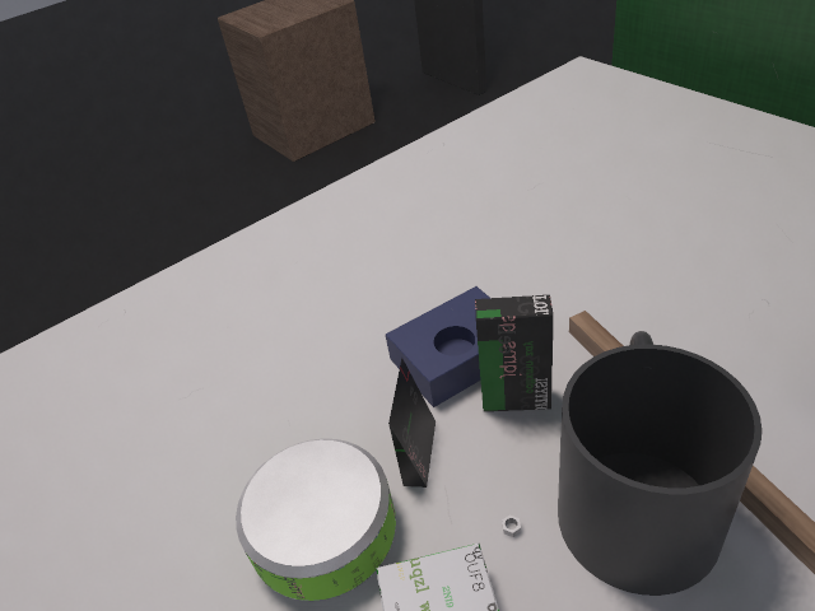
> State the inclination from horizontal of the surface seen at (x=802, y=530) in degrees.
1 degree
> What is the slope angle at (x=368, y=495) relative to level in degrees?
0 degrees
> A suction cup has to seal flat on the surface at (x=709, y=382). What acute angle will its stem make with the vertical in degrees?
90 degrees
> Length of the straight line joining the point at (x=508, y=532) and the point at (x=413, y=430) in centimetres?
7.8 cm
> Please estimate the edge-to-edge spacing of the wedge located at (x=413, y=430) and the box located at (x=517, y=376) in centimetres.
3.1 cm
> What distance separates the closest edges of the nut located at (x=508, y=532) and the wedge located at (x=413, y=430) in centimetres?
5.0 cm
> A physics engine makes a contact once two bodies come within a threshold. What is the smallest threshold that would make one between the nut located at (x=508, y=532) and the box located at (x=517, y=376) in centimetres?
7.7 cm
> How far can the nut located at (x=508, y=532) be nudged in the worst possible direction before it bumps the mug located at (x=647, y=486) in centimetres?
2.1 cm
